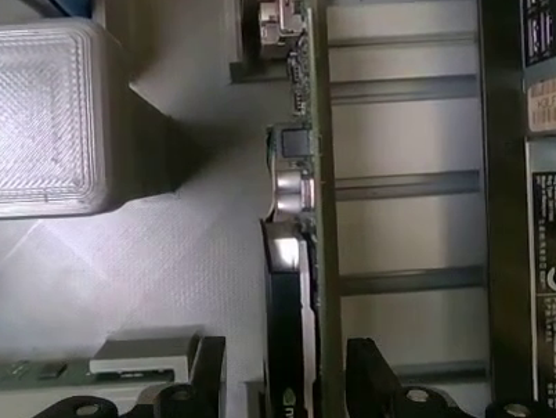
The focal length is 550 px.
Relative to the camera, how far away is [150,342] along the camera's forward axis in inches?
8.35

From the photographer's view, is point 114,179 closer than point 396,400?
Yes

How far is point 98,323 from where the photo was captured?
21.6cm

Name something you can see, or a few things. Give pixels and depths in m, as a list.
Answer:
- gpu (300, 194): 0.146 m
- translucent block (14, 118): 0.075 m
- grey holder (147, 352): 0.201 m

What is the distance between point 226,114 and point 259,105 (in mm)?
14

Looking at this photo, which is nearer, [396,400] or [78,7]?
[396,400]

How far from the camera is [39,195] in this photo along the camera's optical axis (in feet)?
0.253

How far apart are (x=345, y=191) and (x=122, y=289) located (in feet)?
0.321

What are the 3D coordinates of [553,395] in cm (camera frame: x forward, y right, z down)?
(21.5, 10.5, 7.1)

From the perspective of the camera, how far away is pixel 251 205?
0.713 feet

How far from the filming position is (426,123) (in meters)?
0.225

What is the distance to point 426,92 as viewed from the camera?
0.225 metres

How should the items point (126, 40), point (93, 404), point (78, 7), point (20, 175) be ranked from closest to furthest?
point (20, 175) < point (93, 404) < point (78, 7) < point (126, 40)

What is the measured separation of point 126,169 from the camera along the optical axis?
8.8cm

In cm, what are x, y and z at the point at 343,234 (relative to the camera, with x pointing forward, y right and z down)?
(22.6, 2.7, 1.0)

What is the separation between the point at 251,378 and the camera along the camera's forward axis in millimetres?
221

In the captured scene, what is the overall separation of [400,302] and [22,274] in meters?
0.153

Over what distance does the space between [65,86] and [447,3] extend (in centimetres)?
19.0
